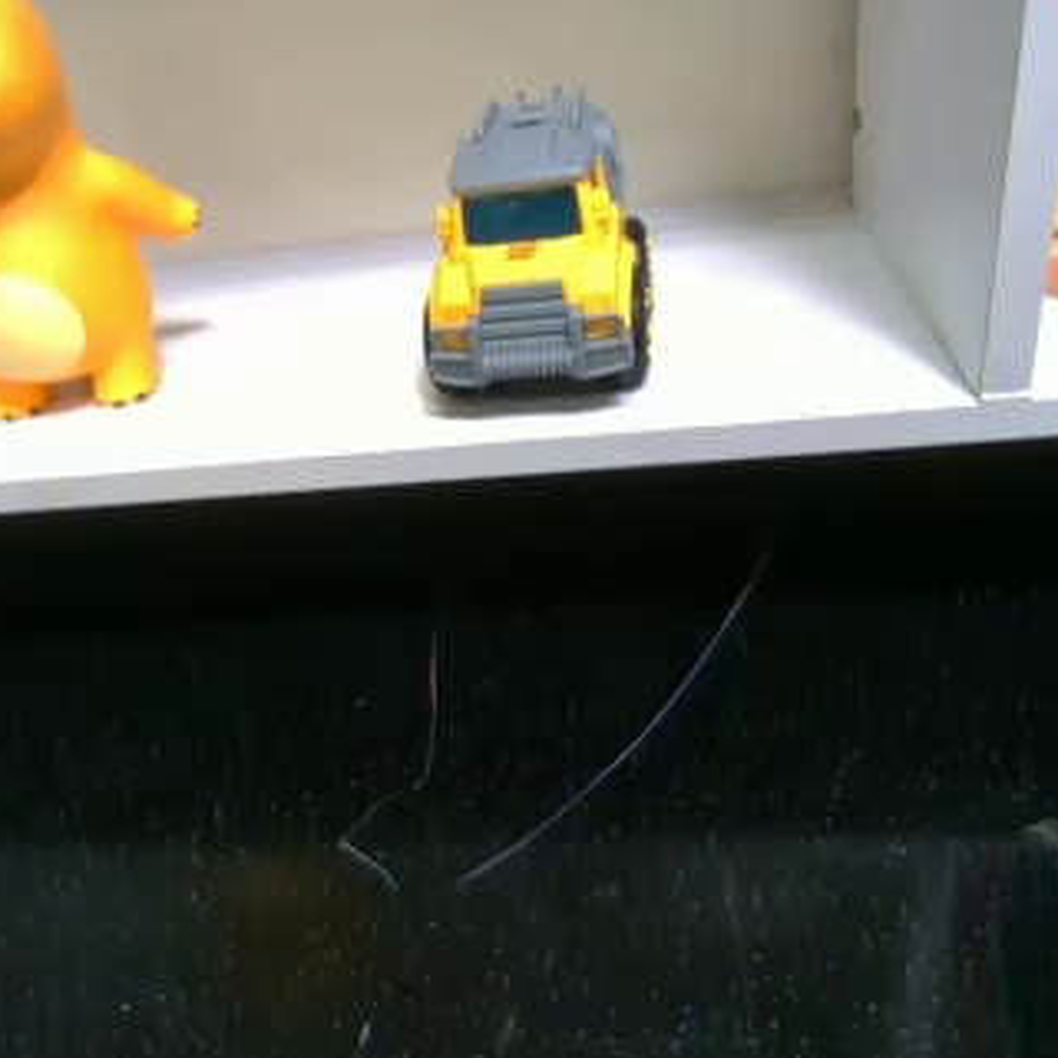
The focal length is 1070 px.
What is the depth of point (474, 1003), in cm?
25.4
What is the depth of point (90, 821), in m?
0.327
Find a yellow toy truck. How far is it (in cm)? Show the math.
Pixel: (540, 302)
Edge pixels: (441, 243), (646, 243)
Apparent size = 646 - 441 = 205 px
Actual size ≈ 5.8 cm
Depth = focal length * actual size / apparent size = 1070 * 5.8 / 205 = 30.3 cm
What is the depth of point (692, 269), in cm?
38.3
